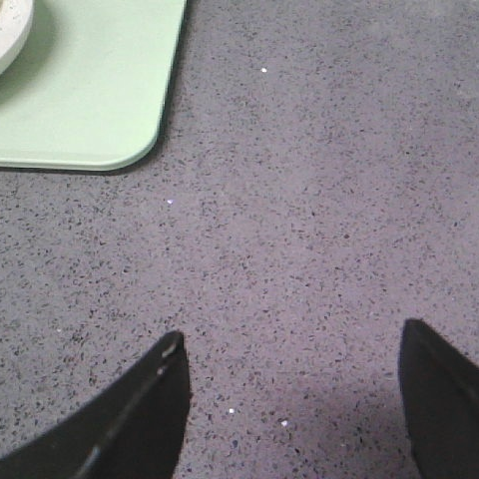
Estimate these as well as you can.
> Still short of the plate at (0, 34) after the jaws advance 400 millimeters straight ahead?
No.
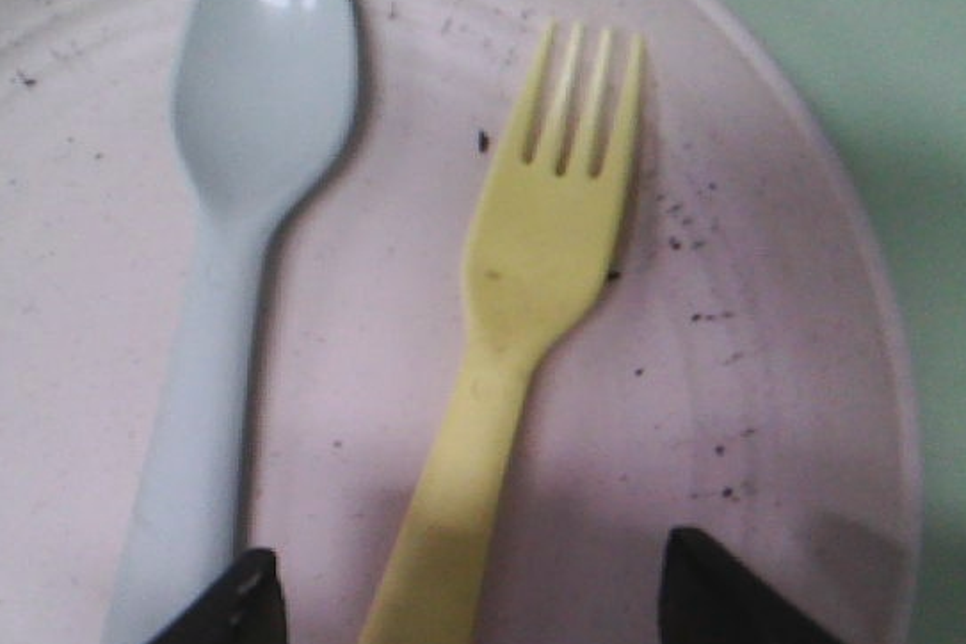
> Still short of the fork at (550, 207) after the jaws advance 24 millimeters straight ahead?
Yes.
